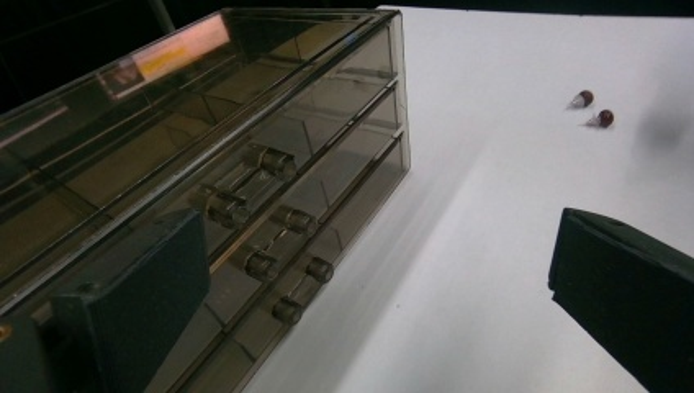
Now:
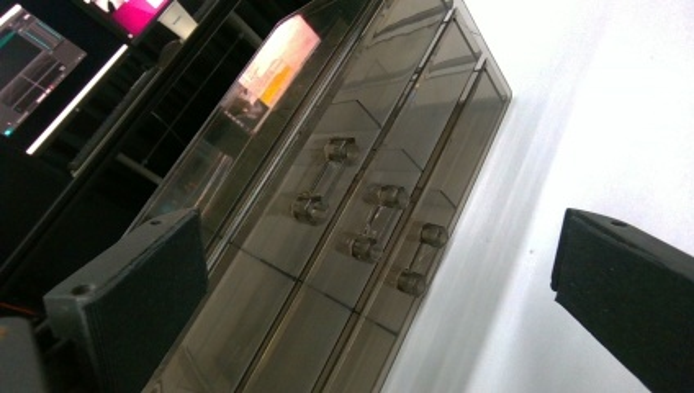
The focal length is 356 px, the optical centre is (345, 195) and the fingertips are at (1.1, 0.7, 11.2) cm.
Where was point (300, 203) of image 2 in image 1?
[222, 201]
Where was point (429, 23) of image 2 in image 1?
[376, 82]
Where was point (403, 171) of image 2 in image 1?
[315, 201]
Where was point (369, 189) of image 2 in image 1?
[280, 208]
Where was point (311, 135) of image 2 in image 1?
[253, 137]
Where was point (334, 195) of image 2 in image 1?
[255, 204]
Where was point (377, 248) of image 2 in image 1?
[274, 267]
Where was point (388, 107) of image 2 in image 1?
[324, 140]
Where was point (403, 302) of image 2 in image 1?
[271, 328]
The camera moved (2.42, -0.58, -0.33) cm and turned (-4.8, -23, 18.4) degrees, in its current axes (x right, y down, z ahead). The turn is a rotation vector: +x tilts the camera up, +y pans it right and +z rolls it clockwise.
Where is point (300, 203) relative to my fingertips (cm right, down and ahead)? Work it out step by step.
In image 1: (222, 201)
Lens distortion: small
With the camera's turn undone = (222, 201) rotated by (4.8, 23, -18.4) degrees = (370, 186)
Parallax in x = 370 − 300 = 70 px
Pixels from centre = 370 − 345 = 25 px
Depth = (focal length × move right − pixels from centre × move ahead) / parallax = (356 × 2.42 − 25 × (-0.33)) / 70 = (861.52 − (-8.25)) / 70 = 869.77 / 70 = 12.4 cm
Right of the camera = (x − centre x) × depth / focal length = (300 − 345) × 12.4 / 356 = -1.6 cm
Down from the camera = (y − centre y) × depth / focal length = (203 − 195) × 12.4 / 356 = 0.3 cm
From the fingertips = (right, down, depth) − fingertips = (-1.6, 0.3, 12.4) − (1.1, 0.7, 11.2) = (-2.7, -0.4, 1.2) cm
Between the fingers? maybe
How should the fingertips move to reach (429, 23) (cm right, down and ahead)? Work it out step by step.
In image 1: (376, 82)
Lens distortion: small
With the camera's turn undone = (376, 82) rotated by (4.8, 23, -18.4) degrees = (484, 5)
Parallax in x = 484 − 429 = 55 px
Pixels from centre = 484 − 345 = 139 px
Depth = (focal length × move right − pixels from centre × move ahead) / parallax = (356 × 2.42 − 139 × (-0.33)) / 55 = (861.52 − (-45.87)) / 55 = 907.39 / 55 = 16.5 cm
Right of the camera = (x − centre x) × depth / focal length = (429 − 345) × 16.5 / 356 = 3.9 cm
Down from the camera = (y − centre y) × depth / focal length = (23 − 195) × 16.5 / 356 = -8.0 cm
From the fingertips = (right, down, depth) − fingertips = (3.9, -8.0, 16.5) − (1.1, 0.7, 11.2) = (2.8, -8.7, 5.3) cm
Between the fingers? no
